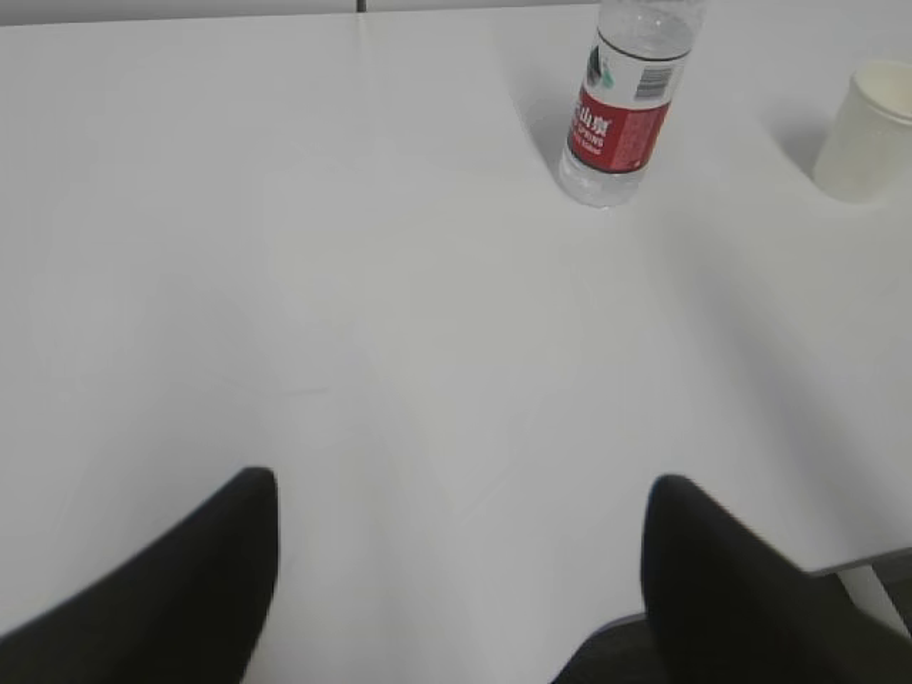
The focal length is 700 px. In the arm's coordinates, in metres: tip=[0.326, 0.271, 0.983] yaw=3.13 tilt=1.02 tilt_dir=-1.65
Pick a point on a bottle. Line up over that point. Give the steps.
Bottle: at (644, 36)
Where the gripper would land: below the image
Error right in the image ≈ 0.105 m
Error up in the image ≈ 0.315 m
Image right, in the arm's axes = (cos(yaw), sin(yaw)) = (cos(3.13), sin(3.13)) = (-1.000, 0.012)
Image up, in the arm's axes = (-sin(yaw), cos(yaw)) = (-0.012, -1.000)
Move = error right × image right + error up × image up = 0.105 × (-1.000, 0.012) + 0.315 × (-0.012, -1.000) = (-0.109, -0.314) m
Target = tip + move = (0.326, 0.271) + (-0.109, -0.314) = (0.217, -0.043) m
Distance to move = √((-0.109)² + (-0.314)²) = 0.332 m
Lined up before moving (within 0.02 m)? 0.332 ≥ 0.02, so no
